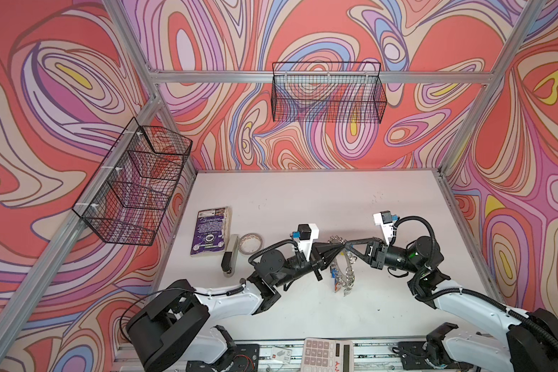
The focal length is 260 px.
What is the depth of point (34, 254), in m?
0.539
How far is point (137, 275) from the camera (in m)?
0.866
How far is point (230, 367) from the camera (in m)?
0.717
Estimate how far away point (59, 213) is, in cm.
59.1
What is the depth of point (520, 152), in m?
0.831
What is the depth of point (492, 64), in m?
0.917
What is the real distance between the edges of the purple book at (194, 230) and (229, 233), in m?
0.140
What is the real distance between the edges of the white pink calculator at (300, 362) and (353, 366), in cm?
14.6
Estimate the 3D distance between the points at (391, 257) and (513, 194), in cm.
51.8
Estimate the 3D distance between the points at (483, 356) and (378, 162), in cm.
87.8
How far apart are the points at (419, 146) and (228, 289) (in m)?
1.030
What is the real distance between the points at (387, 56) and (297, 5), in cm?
34.4
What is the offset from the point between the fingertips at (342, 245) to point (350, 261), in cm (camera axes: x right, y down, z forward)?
1.7, 3.9, -1.7
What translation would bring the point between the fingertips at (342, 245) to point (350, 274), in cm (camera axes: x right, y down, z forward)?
1.9, 7.6, -0.8
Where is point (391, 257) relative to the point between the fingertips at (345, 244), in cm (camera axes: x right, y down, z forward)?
11.3, 2.8, -4.0
